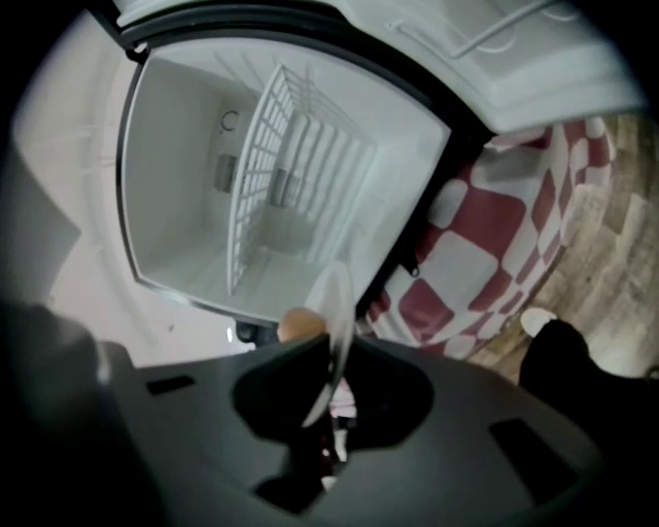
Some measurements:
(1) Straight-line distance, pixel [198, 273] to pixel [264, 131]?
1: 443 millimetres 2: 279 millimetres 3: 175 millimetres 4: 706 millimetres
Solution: 2
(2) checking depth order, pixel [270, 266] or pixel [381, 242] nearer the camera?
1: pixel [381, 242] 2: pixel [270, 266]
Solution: 1
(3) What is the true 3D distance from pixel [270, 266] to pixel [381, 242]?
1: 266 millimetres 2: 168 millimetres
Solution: 1
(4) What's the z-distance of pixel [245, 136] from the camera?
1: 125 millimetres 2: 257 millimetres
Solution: 2
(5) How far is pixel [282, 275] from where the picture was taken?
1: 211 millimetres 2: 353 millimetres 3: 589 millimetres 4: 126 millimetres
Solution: 2
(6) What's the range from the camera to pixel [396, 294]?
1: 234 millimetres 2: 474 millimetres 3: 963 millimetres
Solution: 1
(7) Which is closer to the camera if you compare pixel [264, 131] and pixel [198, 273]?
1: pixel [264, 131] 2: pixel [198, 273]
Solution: 1
